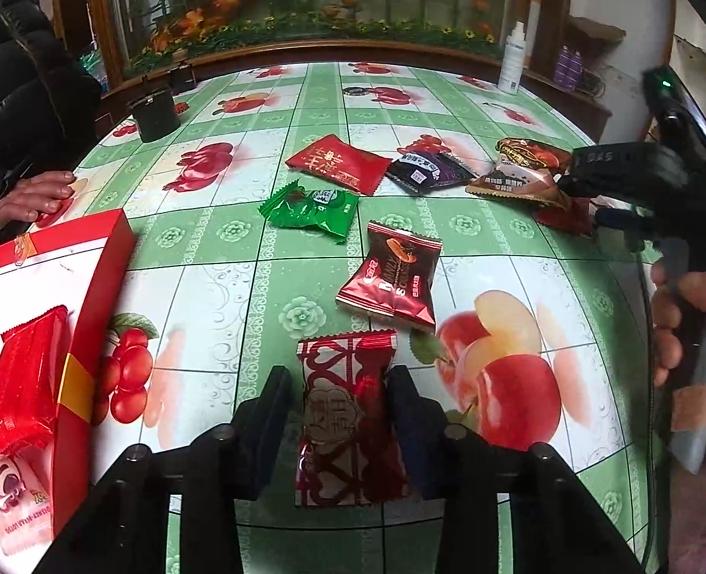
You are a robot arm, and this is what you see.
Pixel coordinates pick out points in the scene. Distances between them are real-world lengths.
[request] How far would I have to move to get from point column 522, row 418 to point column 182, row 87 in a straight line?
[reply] 69.1 centimeters
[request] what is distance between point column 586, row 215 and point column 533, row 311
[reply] 12.7 centimeters
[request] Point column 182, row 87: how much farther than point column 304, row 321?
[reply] 29.0 centimeters
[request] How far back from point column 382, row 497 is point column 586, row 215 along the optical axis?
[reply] 10.5 centimeters
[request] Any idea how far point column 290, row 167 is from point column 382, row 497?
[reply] 22.0 centimeters
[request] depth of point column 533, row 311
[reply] 15.3 centimeters
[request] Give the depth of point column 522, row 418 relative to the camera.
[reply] 11.6 centimeters
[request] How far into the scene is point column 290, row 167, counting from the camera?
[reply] 22.0 centimeters
